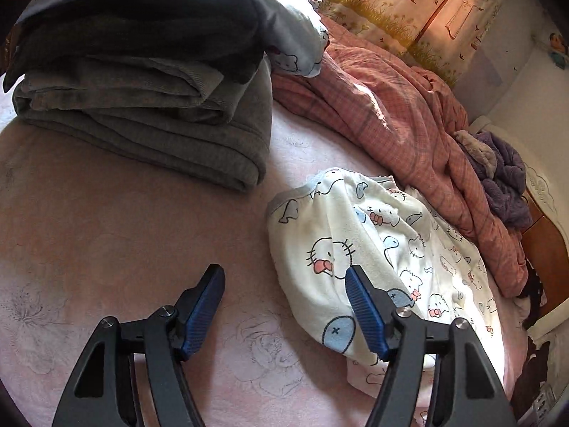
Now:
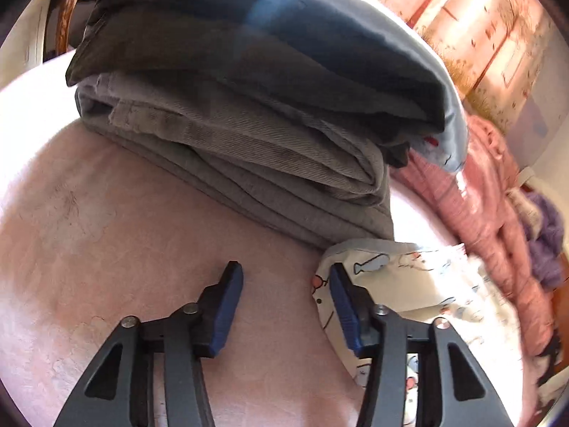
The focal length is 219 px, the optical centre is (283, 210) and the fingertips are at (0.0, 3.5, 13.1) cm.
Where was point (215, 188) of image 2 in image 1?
[107, 141]
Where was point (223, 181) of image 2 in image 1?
[110, 133]
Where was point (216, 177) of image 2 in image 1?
[104, 131]
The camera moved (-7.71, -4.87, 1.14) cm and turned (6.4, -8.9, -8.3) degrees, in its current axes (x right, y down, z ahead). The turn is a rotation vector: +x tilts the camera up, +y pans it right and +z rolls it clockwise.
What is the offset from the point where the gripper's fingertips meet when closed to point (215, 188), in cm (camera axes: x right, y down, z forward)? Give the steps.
Match in image 1: (107, 141)
Lens distortion: too large to triangulate
Estimated depth ≈ 13.8 cm
Right of the camera ≈ -4.5 cm
Down from the camera ≈ -1.4 cm
From the fingertips = (right, down, depth) - fingertips = (-4.5, -1.4, 13.8) - (0.0, 3.5, 13.1) = (-4.5, -4.9, 0.7) cm
If I closed now, would that point be between the fingertips? no
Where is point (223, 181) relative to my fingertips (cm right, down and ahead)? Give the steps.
Match in image 1: (110, 133)
Lens distortion: too large to triangulate
Estimated depth ≈ 13.6 cm
Right of the camera ≈ -3.9 cm
Down from the camera ≈ -1.9 cm
From the fingertips = (right, down, depth) - fingertips = (-3.9, -1.9, 13.6) - (0.0, 3.5, 13.1) = (-3.9, -5.4, 0.5) cm
If I closed now, would that point be between the fingertips? no
